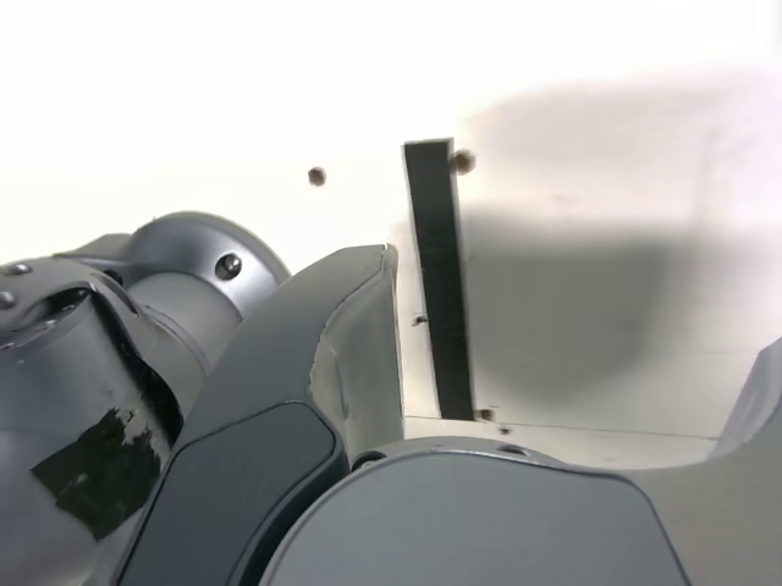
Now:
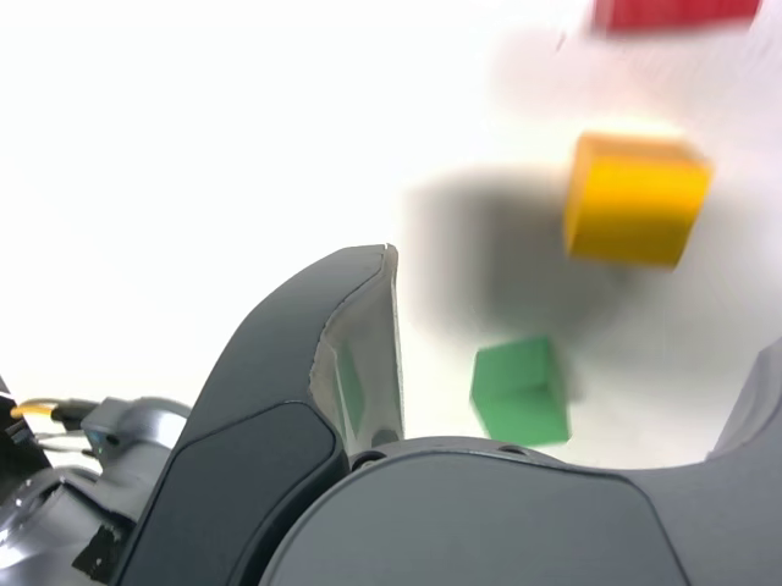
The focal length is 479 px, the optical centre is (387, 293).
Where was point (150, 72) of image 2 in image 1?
out of view
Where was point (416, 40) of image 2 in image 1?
out of view
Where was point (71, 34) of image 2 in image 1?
out of view
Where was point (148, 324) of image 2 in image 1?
[151, 53]
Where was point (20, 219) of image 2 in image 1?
out of view
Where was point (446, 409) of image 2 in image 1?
[686, 88]
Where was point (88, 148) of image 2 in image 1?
out of view
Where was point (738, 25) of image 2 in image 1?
out of view
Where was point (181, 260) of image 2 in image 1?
out of view
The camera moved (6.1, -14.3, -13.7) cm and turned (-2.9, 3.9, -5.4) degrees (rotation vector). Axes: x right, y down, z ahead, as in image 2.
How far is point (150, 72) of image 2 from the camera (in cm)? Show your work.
In image 1: out of view, so can't triangulate
Estimated depth ≈ 23.2 cm
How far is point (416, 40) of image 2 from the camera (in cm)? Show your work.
In image 1: out of view, so can't triangulate
Estimated depth ≈ 19.8 cm
